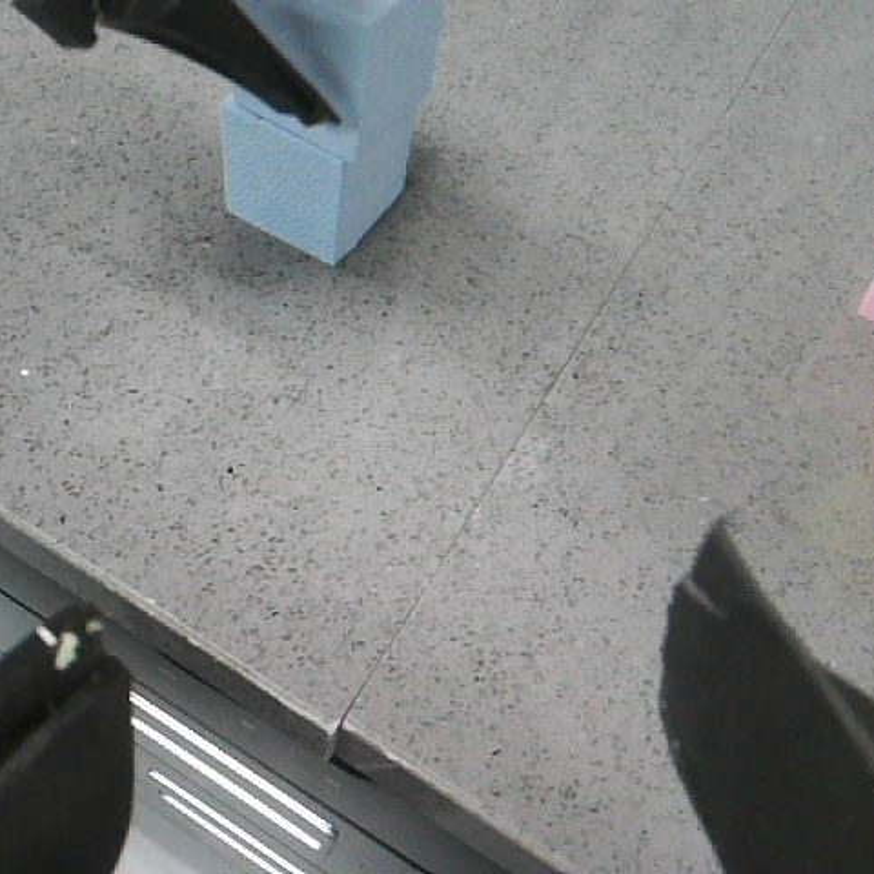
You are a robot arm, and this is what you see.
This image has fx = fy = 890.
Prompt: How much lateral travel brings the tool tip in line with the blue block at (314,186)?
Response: Left by 2.9 cm.

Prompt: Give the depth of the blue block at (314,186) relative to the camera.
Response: About 36.9 cm.

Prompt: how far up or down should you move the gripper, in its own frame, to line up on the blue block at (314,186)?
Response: Up by 3.0 cm.

